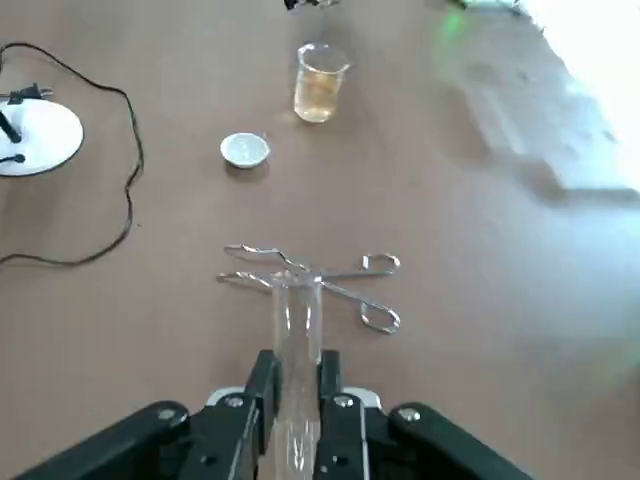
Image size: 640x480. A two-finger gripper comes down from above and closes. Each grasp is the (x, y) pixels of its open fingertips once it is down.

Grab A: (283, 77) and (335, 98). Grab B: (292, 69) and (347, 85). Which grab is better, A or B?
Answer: B

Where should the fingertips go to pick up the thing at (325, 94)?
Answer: [[293, 69], [348, 81]]

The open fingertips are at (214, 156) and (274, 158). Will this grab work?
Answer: Yes

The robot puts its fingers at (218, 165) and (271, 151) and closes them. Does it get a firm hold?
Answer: Yes

